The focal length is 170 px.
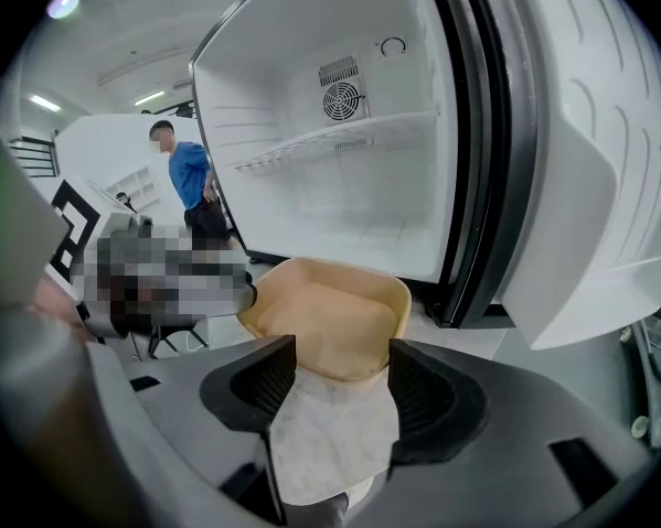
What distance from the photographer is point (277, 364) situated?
77 mm

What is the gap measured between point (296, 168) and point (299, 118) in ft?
0.415

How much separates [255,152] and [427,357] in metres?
0.436

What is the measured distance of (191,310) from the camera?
0.323ft

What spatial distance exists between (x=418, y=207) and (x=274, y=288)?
31.1 centimetres

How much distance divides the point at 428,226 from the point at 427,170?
0.113 meters

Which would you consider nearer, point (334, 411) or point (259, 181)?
point (334, 411)

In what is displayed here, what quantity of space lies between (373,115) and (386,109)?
0.028 meters

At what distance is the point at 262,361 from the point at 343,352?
0.089 m

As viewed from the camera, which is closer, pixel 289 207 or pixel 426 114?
pixel 426 114

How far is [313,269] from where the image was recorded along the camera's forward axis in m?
0.197

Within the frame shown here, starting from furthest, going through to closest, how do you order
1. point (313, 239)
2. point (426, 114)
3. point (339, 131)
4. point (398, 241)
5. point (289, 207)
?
1. point (289, 207)
2. point (313, 239)
3. point (398, 241)
4. point (339, 131)
5. point (426, 114)

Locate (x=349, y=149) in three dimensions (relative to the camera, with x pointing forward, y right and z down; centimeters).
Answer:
(31.8, 3.9, -24.9)

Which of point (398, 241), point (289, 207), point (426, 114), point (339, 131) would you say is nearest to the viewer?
point (426, 114)

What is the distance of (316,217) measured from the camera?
0.407m

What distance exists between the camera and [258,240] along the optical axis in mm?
368

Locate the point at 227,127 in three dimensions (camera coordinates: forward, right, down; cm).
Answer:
(24.6, -20.6, -26.8)

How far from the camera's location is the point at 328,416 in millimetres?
128

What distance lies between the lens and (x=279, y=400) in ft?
0.251

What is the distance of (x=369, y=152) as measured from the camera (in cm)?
30.2

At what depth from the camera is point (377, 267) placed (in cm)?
20.2

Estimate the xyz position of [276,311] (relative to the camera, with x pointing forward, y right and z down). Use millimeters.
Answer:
(167, -56, 49)

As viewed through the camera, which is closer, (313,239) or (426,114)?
(426,114)
